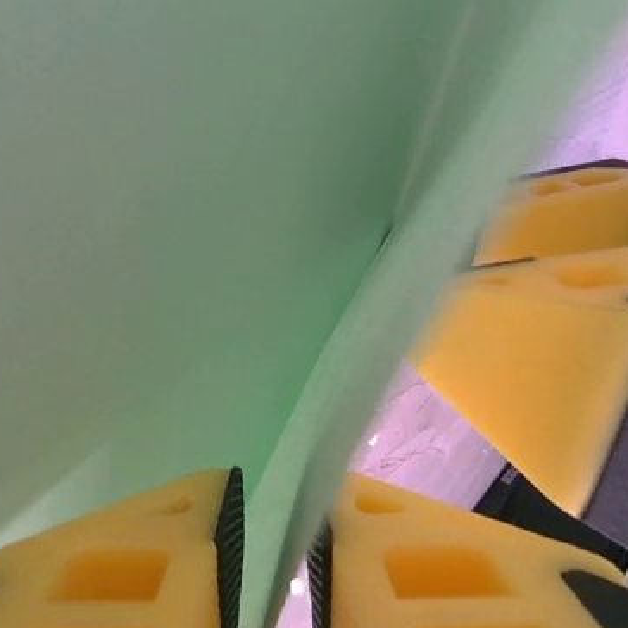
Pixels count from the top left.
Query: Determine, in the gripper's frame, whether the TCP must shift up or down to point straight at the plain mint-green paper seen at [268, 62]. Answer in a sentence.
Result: In the gripper's frame, the vertical direction toward the plain mint-green paper seen at [268, 62] is up.
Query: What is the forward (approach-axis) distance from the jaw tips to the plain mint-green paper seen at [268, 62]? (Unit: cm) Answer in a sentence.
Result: The fingertips would come level with the plain mint-green paper seen at [268, 62] after a forward move of 3.0cm.
